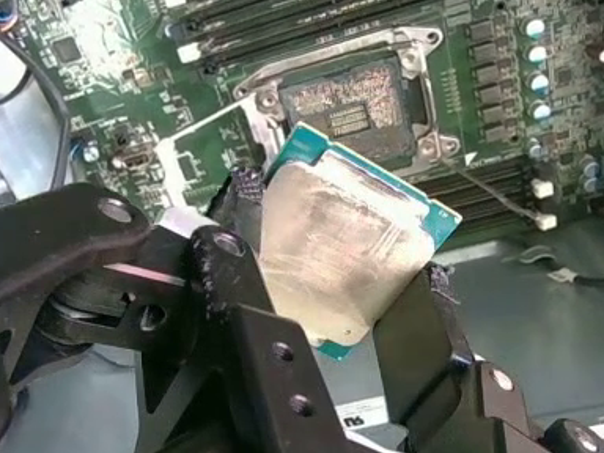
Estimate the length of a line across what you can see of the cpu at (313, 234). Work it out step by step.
True size ≈ 4.0 cm
Edge pixels: (261, 203), (402, 289)
Size in pixels = √((402 - 261)² + (289 - 203)²) = 165 px
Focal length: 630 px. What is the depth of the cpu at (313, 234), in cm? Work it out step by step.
Distance from the camera = focal length × true size / size in pixels = 630 × 4.0 / 165 = 15.3 cm
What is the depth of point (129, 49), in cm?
29.7
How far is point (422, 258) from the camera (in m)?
0.15
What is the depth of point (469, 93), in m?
0.30
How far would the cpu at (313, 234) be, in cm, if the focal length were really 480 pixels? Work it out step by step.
Distance from the camera = focal length × true size / size in pixels = 480 × 4.0 / 165 = 11.6 cm
